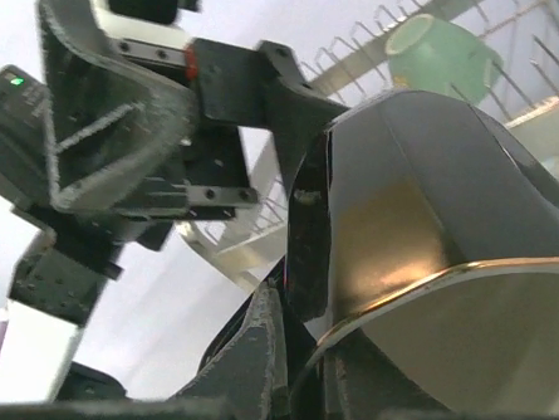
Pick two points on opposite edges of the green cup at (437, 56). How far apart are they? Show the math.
Physical span ~ 8.7 cm
Edges: (385, 45), (498, 69)
Span in pixels = sqrt((498 - 385)**2 + (69 - 45)**2) = 116 px
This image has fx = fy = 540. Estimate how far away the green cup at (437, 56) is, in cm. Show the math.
Distance = focal length * physical span / span in pixels = 540 * 8.7 / 116 = 40.5 cm
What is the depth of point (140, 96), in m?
0.193
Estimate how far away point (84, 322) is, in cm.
38.7
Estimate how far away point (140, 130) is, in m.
0.194
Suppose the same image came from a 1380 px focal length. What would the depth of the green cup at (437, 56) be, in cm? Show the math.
Distance = focal length * physical span / span in pixels = 1380 * 8.7 / 116 = 103.5 cm
